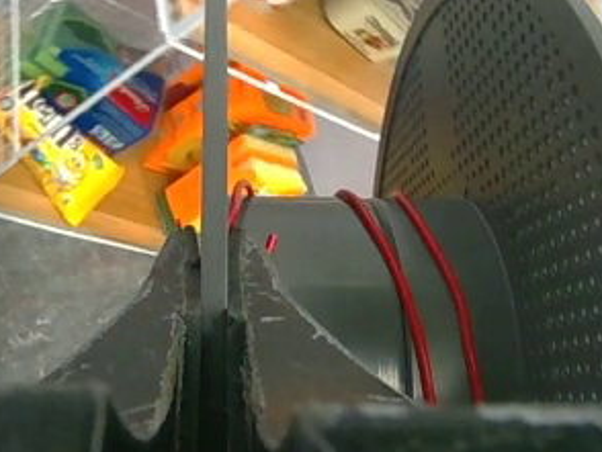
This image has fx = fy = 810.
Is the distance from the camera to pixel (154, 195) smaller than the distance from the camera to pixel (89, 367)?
No.
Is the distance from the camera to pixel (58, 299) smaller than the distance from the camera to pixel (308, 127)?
Yes.
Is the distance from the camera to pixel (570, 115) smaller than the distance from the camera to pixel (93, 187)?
Yes.
